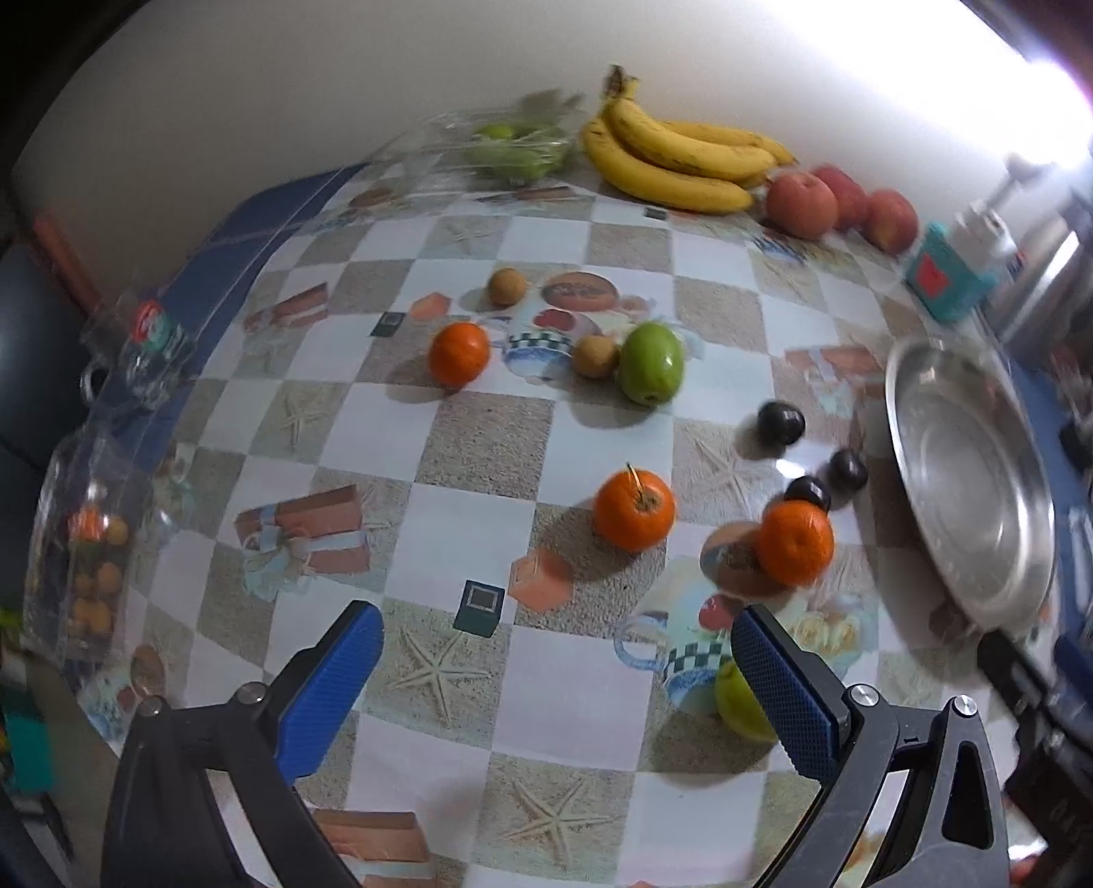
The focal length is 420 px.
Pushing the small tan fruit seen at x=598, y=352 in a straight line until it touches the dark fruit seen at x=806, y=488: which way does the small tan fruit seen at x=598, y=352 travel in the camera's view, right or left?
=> Right
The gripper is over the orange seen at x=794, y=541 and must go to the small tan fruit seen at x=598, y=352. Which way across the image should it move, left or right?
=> Left
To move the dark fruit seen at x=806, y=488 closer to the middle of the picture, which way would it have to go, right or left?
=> Left
